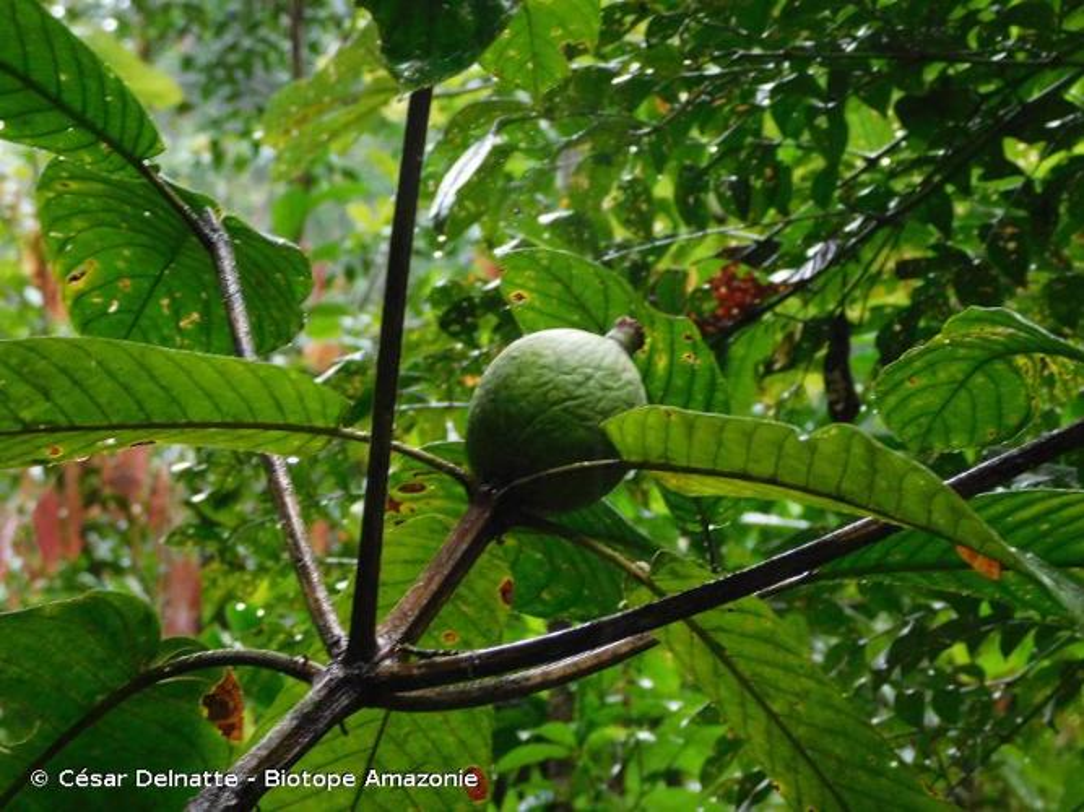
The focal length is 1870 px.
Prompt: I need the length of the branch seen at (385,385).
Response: I make the branch seen at (385,385) about 165 millimeters.

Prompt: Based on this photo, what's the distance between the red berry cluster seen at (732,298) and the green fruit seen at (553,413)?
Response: 304 millimeters or so.

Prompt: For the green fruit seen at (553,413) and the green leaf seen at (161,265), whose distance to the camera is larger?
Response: My answer is the green leaf.

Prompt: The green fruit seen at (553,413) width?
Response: Roughly 54 millimeters.

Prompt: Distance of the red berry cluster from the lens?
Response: Approximately 882 millimeters.

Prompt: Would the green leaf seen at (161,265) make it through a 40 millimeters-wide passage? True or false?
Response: false

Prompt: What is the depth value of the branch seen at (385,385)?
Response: It's 538 millimeters away.

